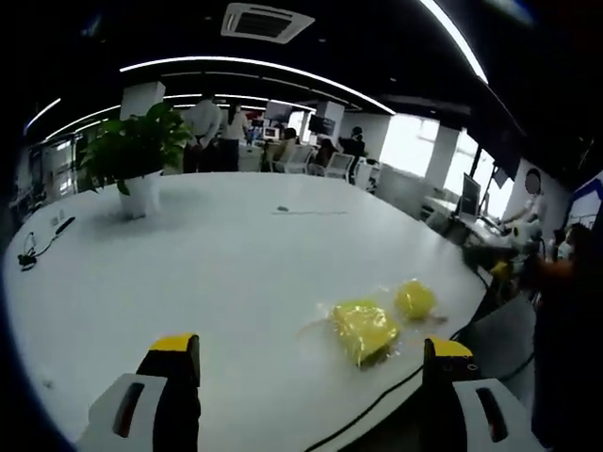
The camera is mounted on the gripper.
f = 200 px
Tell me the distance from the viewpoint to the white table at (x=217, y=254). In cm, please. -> 36.8
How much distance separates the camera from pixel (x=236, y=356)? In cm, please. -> 20.7
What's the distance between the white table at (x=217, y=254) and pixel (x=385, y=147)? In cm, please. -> 601.8
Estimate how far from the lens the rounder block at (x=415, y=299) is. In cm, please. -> 31.5
